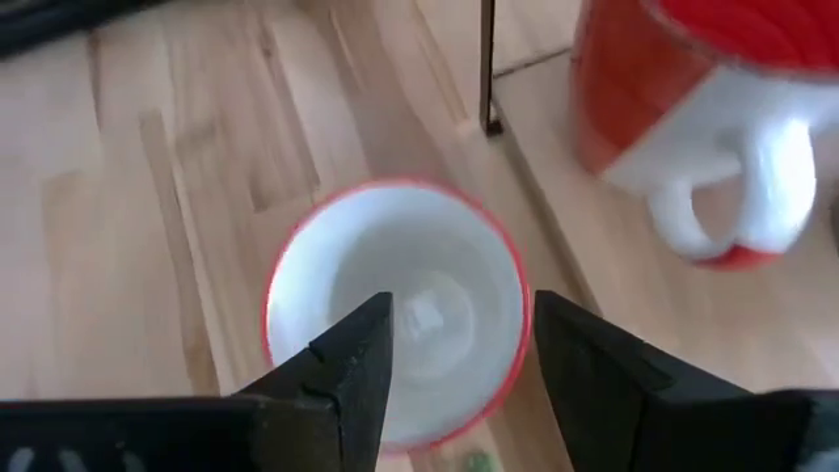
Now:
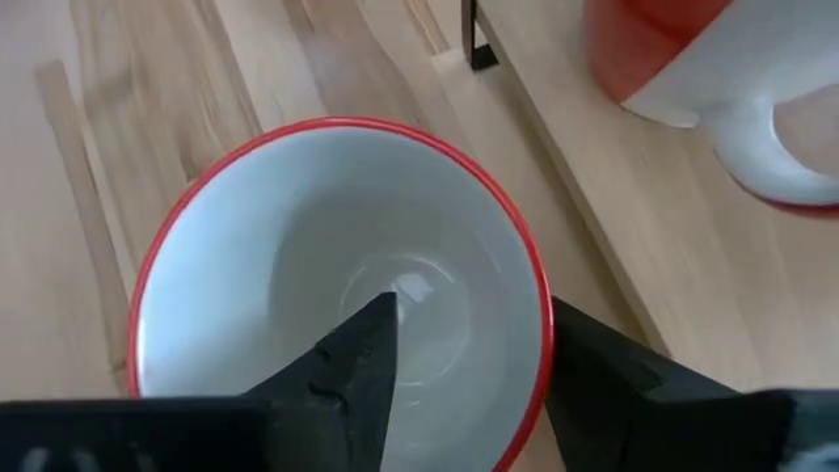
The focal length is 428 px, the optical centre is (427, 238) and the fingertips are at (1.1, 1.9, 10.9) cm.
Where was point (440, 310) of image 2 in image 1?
[454, 317]
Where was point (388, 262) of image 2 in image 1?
[417, 282]
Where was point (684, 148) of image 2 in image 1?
[642, 213]
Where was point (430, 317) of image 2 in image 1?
[447, 323]
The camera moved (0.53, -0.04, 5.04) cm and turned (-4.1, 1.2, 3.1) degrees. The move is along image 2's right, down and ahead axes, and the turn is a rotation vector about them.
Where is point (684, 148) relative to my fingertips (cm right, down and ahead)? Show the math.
Match in image 1: (642, 213)
Lens distortion: small
Without the rotation = (642, 213) rotated by (4.1, -1.2, -3.1) degrees = (630, 171)
Shift in x = 630 − 684 = -54 px
Pixels from centre = 630 − 427 = 203 px
Depth = (focal length × move right − pixels from centre × move ahead) / shift = (428 × 0.53 − 203 × 5.04) / (-54) = (226.84 − 1023.12) / (-54) = -796.28 / (-54) = 14.7 cm
Right of the camera = (x − centre x) × depth / focal length = (684 − 427) × 14.7 / 428 = 8.8 cm
Down from the camera = (y − centre y) × depth / focal length = (148 − 238) × 14.7 / 428 = -3.1 cm
From the fingertips = (right, down, depth) − fingertips = (8.8, -3.1, 14.7) − (1.1, 1.9, 10.9) = (7.7, -5.0, 3.8) cm
If I closed now, would that point be between the fingertips? no
